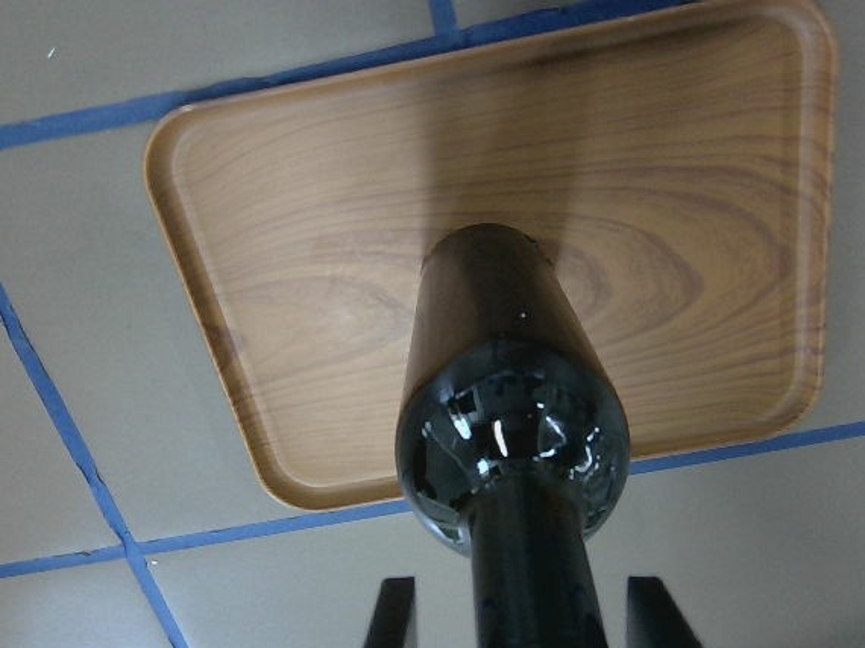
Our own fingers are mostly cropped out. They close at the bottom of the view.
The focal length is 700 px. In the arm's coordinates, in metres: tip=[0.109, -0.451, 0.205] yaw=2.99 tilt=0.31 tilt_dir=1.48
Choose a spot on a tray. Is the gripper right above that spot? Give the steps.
Tray: at (654, 144)
Where the gripper would land: (481, 305)
Offset right in the image ≈ 0.081 m
Offset up in the image ≈ 0.077 m
Image right, in the arm's axes = (cos(yaw), sin(yaw)) = (cos(2.99), sin(2.99)) = (-0.989, 0.151)
Image up, in the arm's axes = (-sin(yaw), cos(yaw)) = (-0.151, -0.989)
Move = offset right · image right + offset up · image up = 0.081 · (-0.989, 0.151) + 0.077 · (-0.151, -0.989) = (-0.092, -0.064) m
New position = tip + move = (0.109, -0.451) + (-0.092, -0.064) = (0.017, -0.515) m
Length of the move = √((-0.092)² + (-0.064)²) = 0.112 m
Lined up (within 0.02 m)? 0.112 ≥ 0.02, so no
